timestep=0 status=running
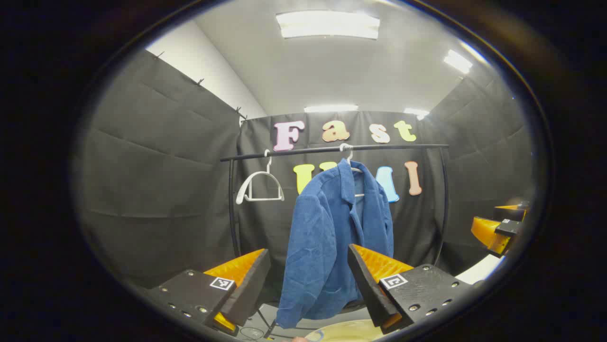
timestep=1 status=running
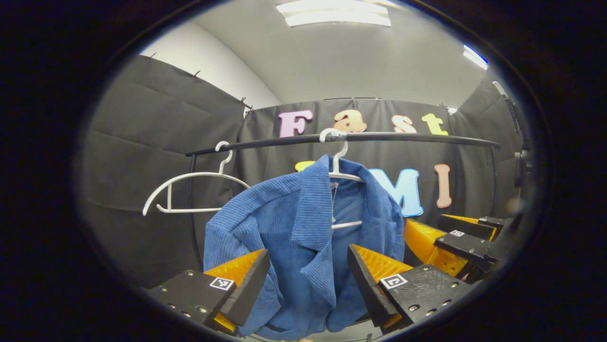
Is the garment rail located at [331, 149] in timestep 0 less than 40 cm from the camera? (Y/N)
N
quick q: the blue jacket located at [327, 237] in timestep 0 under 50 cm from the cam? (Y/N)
Y
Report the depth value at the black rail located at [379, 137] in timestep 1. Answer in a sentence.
The z-distance from the camera to the black rail located at [379, 137] in timestep 1 is 25.6 cm.
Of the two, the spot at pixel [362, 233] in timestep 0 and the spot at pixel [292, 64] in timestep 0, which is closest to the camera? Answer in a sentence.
Depth-wise, of the spot at pixel [362, 233] in timestep 0 and the spot at pixel [292, 64] in timestep 0, the nearer is the spot at pixel [362, 233] in timestep 0.
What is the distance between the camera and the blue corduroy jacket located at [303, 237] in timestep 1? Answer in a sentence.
Relative to the camera, the blue corduroy jacket located at [303, 237] in timestep 1 sits at a depth of 18.0 cm.
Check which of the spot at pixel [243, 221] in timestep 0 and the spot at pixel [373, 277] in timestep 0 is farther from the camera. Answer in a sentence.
Seen from the camera, of the spot at pixel [243, 221] in timestep 0 and the spot at pixel [373, 277] in timestep 0 the further one is the spot at pixel [243, 221] in timestep 0.
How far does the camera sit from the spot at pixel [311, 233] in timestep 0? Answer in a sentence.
In camera coordinates, the spot at pixel [311, 233] in timestep 0 has a depth of 32.4 cm.
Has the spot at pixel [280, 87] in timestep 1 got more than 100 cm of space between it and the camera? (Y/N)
Y
